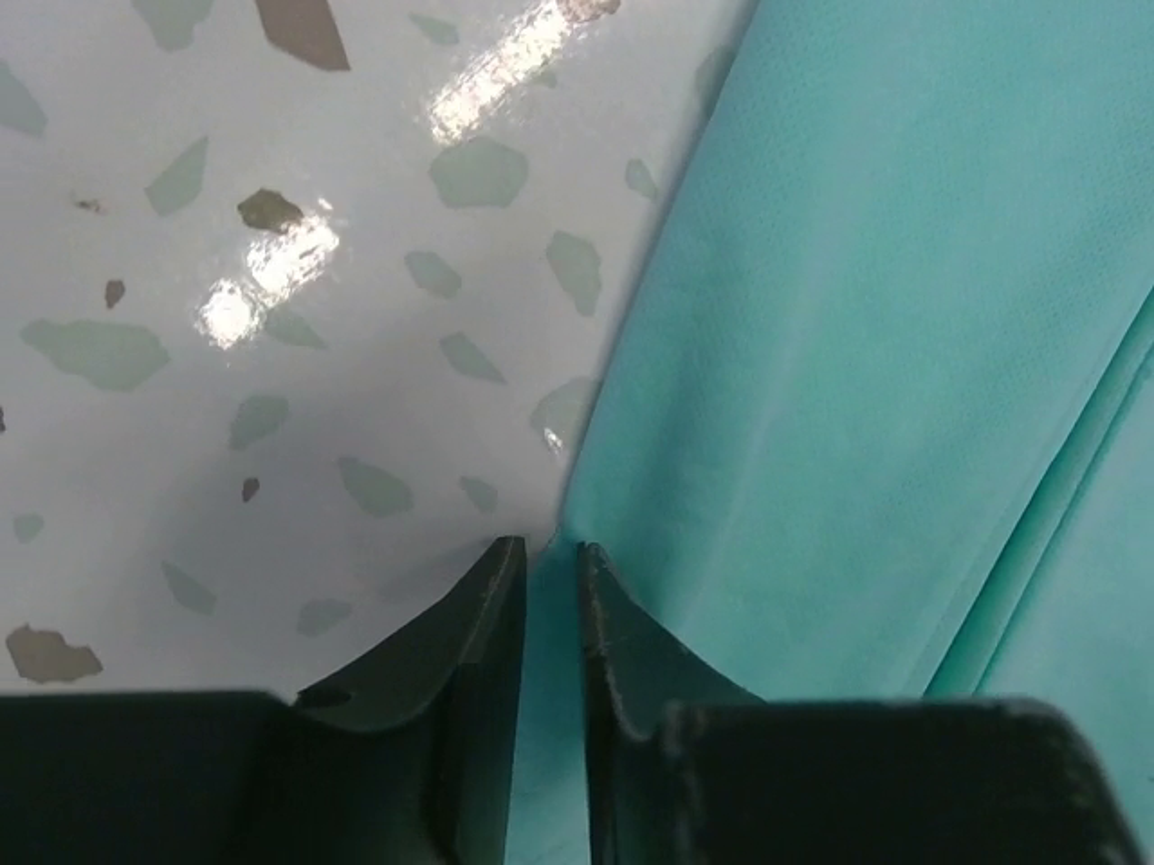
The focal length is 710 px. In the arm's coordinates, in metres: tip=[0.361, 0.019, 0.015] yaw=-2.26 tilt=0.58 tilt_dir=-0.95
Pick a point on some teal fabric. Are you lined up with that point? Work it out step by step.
Teal fabric: at (898, 274)
Spot straight below the gripper: (546, 542)
Error right in the picture ≈ 0.080 m
Error up in the picture ≈ 0.057 m
Picture right, in the arm's axes = (cos(yaw), sin(yaw)) = (cos(-2.26), sin(-2.26)) = (-0.636, -0.772)
Picture up, in the arm's axes = (-sin(yaw), cos(yaw)) = (0.772, -0.636)
Move = error right · picture right + error up · picture up = 0.080 · (-0.636, -0.772) + 0.057 · (0.772, -0.636) = (-0.007, -0.098) m
Target = tip + move = (0.361, 0.019) + (-0.007, -0.098) = (0.354, -0.079) m
Distance to move = √((-0.007)² + (-0.098)²) = 0.098 m
Lined up (within 0.02 m)? 0.098 ≥ 0.02, so no
